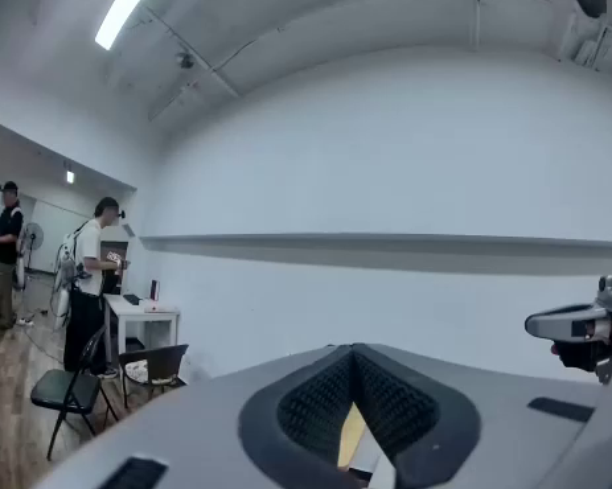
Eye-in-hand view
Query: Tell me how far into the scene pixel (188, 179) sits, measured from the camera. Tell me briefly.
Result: It's 1981 mm away.
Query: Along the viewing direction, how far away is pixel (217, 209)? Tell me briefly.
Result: That's 1554 mm.
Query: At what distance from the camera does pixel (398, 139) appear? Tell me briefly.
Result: 938 mm.
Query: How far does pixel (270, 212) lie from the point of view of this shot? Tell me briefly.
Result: The depth is 1255 mm.
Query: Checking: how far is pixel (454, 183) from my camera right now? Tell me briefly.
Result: The camera is 748 mm from pixel (454, 183).
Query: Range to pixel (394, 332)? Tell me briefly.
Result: Pixel (394, 332) sits about 896 mm away.
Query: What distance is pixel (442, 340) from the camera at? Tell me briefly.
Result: 771 mm.
